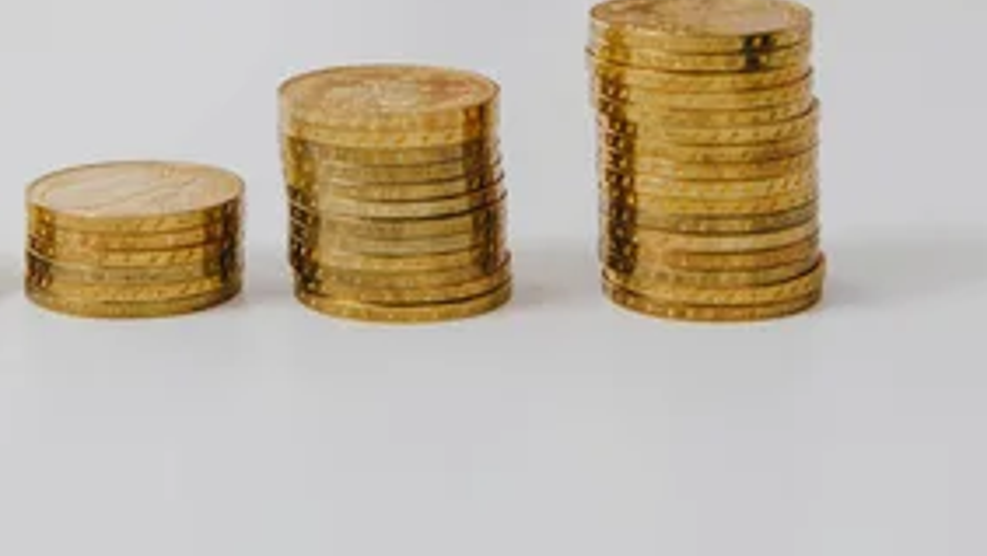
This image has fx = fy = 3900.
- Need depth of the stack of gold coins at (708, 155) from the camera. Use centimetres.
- 42.0 centimetres
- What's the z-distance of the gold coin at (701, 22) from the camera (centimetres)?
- 42.9 centimetres
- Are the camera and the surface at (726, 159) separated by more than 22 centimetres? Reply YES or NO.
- YES
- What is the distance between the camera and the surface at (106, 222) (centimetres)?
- 42.0 centimetres
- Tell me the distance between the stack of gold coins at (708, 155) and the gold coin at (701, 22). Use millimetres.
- 17 millimetres
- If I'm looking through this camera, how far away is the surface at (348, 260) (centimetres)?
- 42.0 centimetres
